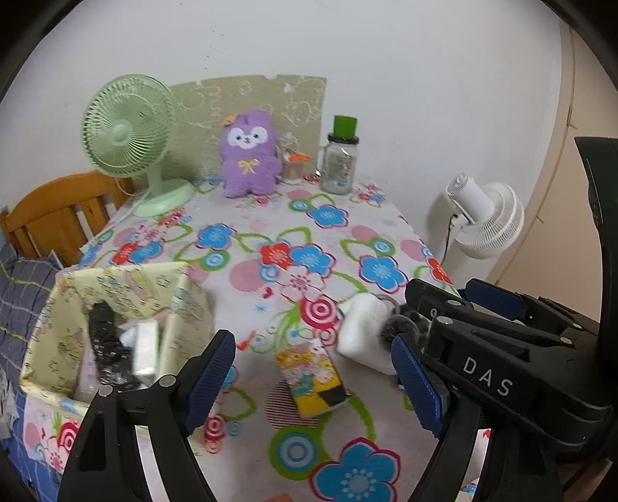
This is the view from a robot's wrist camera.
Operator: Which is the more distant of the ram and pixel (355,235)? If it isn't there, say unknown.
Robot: unknown
